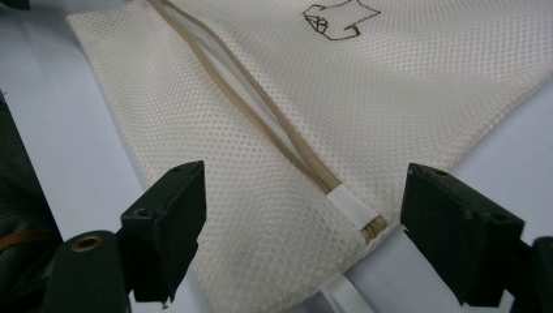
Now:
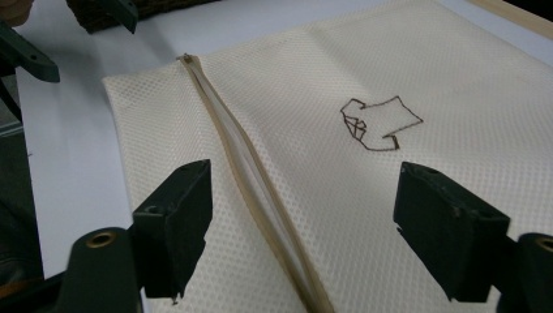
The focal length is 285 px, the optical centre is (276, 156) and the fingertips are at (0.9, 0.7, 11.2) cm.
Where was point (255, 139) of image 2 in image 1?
[228, 41]
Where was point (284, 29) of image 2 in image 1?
out of view
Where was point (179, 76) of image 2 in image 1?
[143, 11]
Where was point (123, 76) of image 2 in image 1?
[87, 13]
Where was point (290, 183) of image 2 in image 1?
[267, 72]
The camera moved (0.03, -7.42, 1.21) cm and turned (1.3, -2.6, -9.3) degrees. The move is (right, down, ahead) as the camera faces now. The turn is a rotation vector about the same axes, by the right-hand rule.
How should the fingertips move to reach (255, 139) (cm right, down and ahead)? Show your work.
Same point in image 1: (228, 41)
Lens distortion: small
With the camera's turn undone = (228, 41) rotated by (-1.3, 2.6, 9.3) degrees = (260, 44)
Disparity in y = 44 − 139 = -95 px
Pixels from centre = 44 − 156 = -112 px
Depth = (focal length × move down − pixels from centre × move ahead) / disparity = (285 × (-7.42) − (-112) × 1.21) / (-95) = (-2114.7 − (-135.52)) / (-95) = -1979.18 / (-95) = 20.8 cm
Right of the camera = (x − centre x) × depth / focal length = (255 − 276) × 20.8 / 285 = -1.5 cm
Down from the camera = (y − centre y) × depth / focal length = (139 − 156) × 20.8 / 285 = -1.2 cm
Offset = (right, down, depth) − fingertips = (-1.5, -1.2, 20.8) − (0.9, 0.7, 11.2) = (-2.4, -1.9, 9.6) cm
Is that point where the fingertips would close? no
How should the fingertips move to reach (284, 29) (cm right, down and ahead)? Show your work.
Same point in image 1: out of view, so can't triangulate
Estimated depth ≈ 31.2 cm
Right of the camera ≈ 1.0 cm
Down from the camera ≈ -14.0 cm
Offset = (right, down, depth) − fingertips = (1.0, -14.0, 31.2) − (0.9, 0.7, 11.2) = (0.1, -14.7, 20.0) cm
Is that point where the fingertips would close? no
